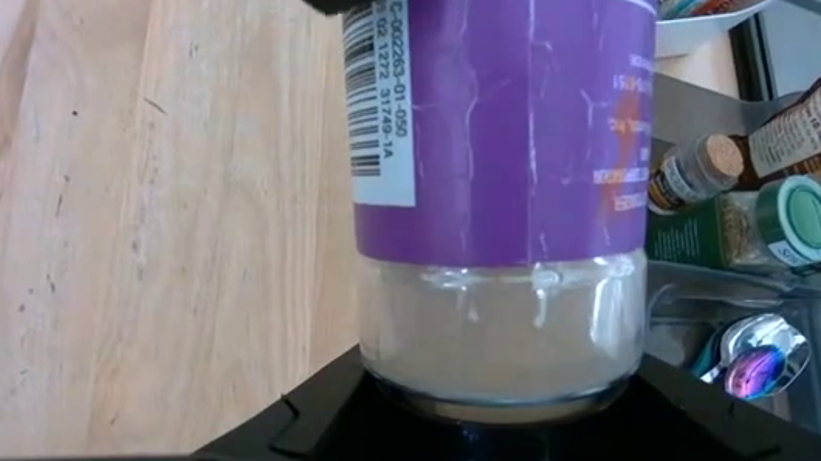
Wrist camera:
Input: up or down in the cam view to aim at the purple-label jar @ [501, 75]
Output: Up.
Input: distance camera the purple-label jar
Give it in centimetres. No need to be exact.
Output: 6 cm.
